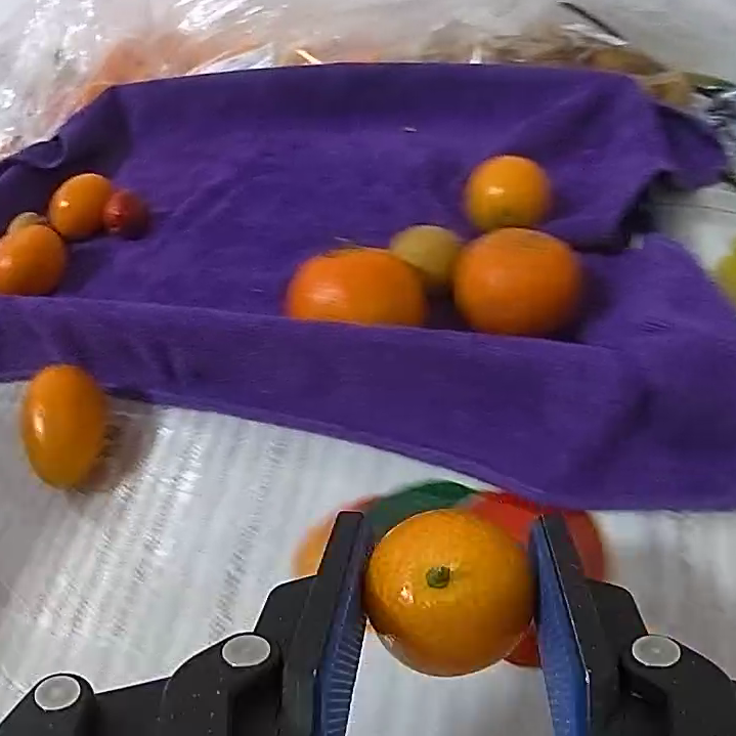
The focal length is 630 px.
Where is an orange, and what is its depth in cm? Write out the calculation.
Position in the image: (515, 277)
Endpoints: (453, 281), (581, 281)
Span in pixels = 581 - 453 = 128 px
True span ≈ 4.1 cm
Distance = focal length · true span / span in pixels = 630 · 4.1 / 128 = 20.2 cm
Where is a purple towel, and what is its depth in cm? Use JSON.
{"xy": [259, 171], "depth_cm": 30.2}
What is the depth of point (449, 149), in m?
0.298
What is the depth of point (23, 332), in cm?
19.9
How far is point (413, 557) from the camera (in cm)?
10.3
